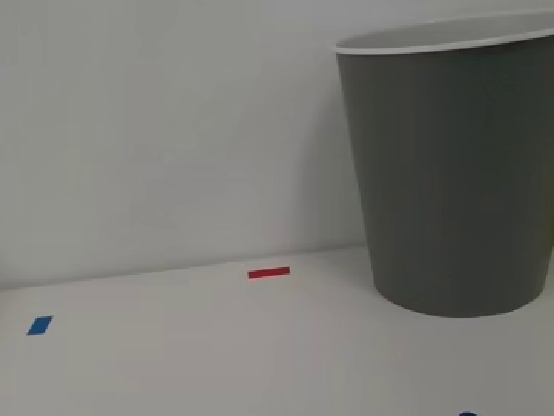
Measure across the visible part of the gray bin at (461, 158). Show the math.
Actual span ≈ 28.2 cm
Edge pixels: (467, 17), (507, 311)
Apparent span = √((507 − 467)² + (311 − 17)²) = 297 px
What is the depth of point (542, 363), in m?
0.449
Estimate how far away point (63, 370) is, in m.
0.539
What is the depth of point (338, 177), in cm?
66.1
